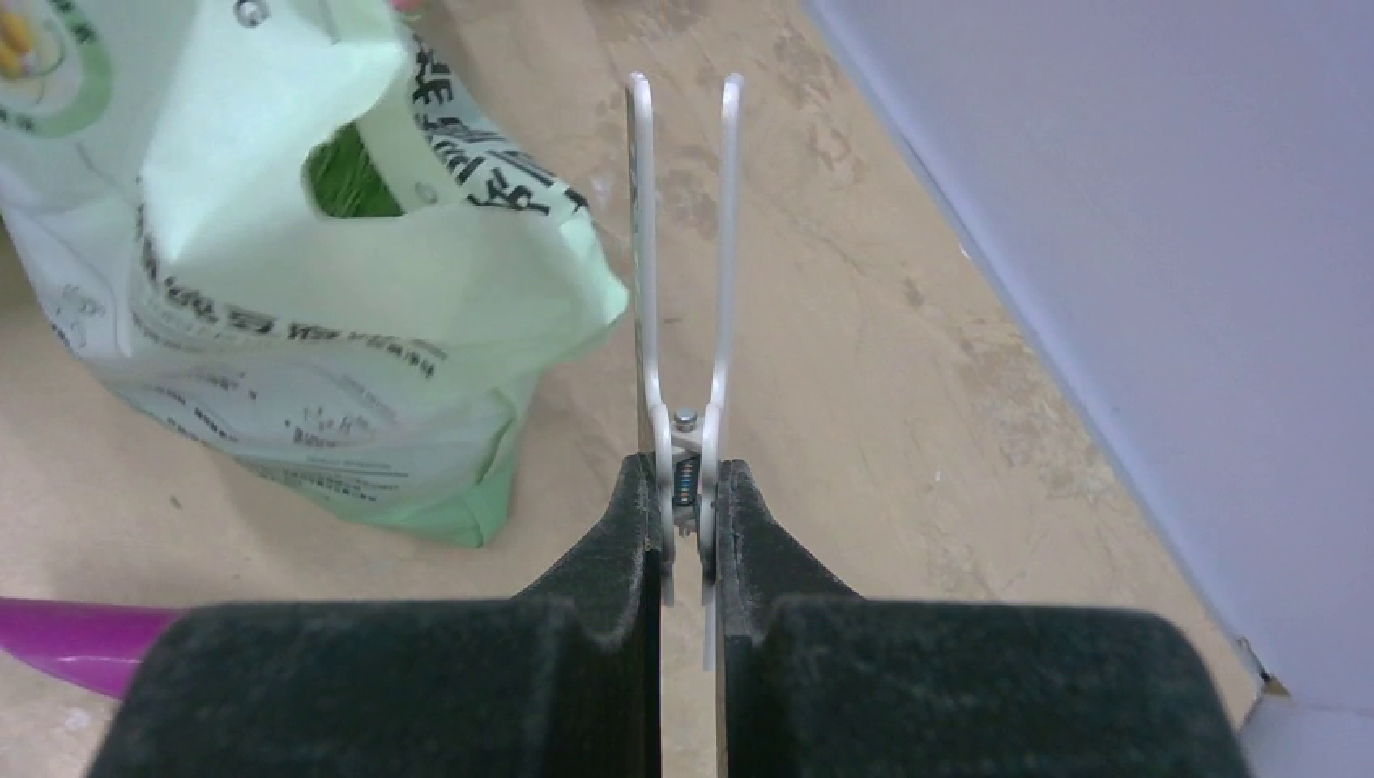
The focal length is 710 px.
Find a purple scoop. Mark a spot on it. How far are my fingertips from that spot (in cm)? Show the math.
Where the fingertips would meet: pixel (692, 472), depth ≈ 15.0 cm
Purple scoop: pixel (83, 641), depth ≈ 26.2 cm
Ahead = object depth − fingertip depth = 26.2 − 15.0 = 11.2 cm
Right of the fingertips ≈ -23.1 cm
Down from the fingertips ≈ 7.5 cm
Distance = √(ahead² + right² + down²) = √(11.2² + (-23.1)² + 7.5²) = 26.7 cm
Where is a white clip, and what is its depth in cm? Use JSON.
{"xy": [699, 441], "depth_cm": 13.1}
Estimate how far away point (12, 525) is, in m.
0.310
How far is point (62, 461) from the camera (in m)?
0.322
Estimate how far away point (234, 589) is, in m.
0.331
